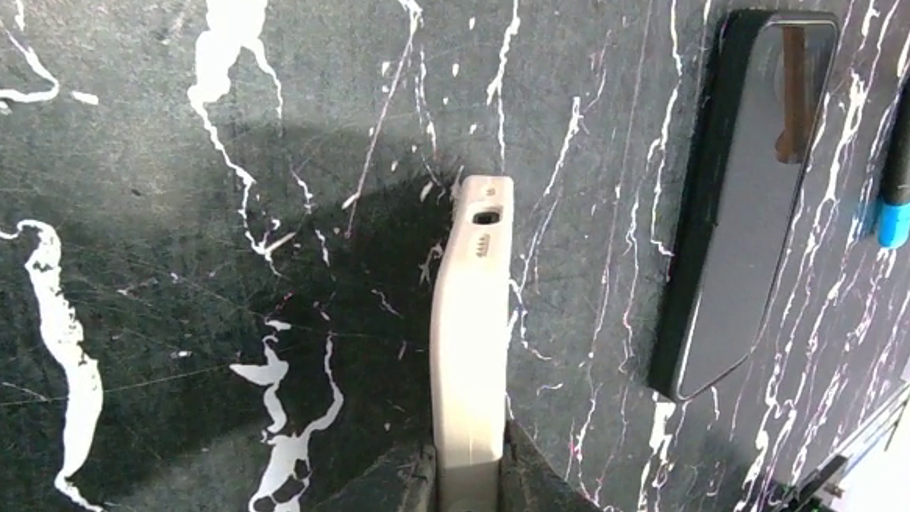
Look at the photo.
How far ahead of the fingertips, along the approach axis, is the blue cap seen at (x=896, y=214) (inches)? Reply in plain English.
Depth-wise, along the approach, the blue cap seen at (x=896, y=214) lies in front of the fingers by 9.7 in.
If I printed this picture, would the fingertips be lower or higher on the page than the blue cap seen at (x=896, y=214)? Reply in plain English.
In the picture, the fingertips appear lower than the blue cap seen at (x=896, y=214).
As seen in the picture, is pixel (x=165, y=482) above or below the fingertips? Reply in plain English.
In the picture, pixel (x=165, y=482) is below the fingertips.
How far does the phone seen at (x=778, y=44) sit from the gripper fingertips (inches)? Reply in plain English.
From the fingertips, the distance to the phone seen at (x=778, y=44) comes to 6.9 in.
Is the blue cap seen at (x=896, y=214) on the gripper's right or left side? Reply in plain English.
The side of the gripper that the blue cap seen at (x=896, y=214) is on is the right.
